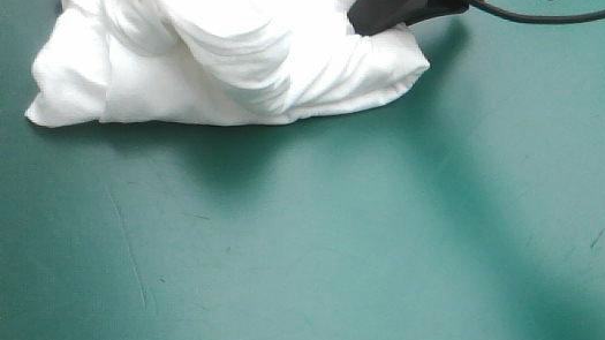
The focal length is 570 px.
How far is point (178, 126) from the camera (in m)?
0.36
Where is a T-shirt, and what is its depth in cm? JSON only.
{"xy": [218, 54], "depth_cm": 29.7}
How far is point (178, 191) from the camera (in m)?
0.35
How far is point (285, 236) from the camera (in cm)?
35.6
